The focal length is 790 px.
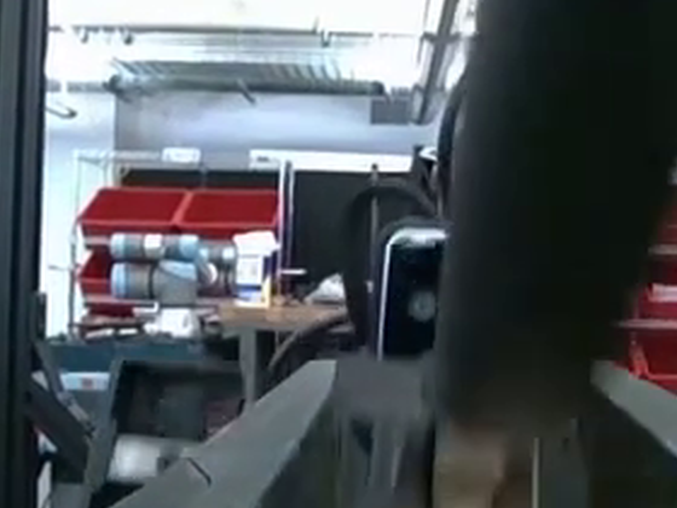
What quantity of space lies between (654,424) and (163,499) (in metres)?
0.051

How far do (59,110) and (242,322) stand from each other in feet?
9.594

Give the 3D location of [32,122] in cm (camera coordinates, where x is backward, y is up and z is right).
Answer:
(-57.5, 9.5, -22.0)

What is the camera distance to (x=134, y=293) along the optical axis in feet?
8.263

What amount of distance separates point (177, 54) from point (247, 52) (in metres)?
0.423

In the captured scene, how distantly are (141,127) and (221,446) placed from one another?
492.9 centimetres

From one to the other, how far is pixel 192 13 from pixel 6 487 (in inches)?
171.65

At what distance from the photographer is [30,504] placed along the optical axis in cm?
56.9

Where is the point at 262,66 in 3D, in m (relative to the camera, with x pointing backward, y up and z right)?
(-4.774, 1.135, -0.456)

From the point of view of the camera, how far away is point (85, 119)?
4.801 metres

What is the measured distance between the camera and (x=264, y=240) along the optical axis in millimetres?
2582

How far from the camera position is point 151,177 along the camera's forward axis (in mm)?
4653

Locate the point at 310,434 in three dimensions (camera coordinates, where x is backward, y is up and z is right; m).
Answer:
(-0.084, -0.019, -0.003)

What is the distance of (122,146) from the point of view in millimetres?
4779

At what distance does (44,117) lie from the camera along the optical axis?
586 mm

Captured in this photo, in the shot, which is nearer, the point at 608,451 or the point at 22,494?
the point at 608,451

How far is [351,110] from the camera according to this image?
4859 millimetres

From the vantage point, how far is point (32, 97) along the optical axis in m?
0.575

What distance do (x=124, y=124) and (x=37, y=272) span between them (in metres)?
4.431
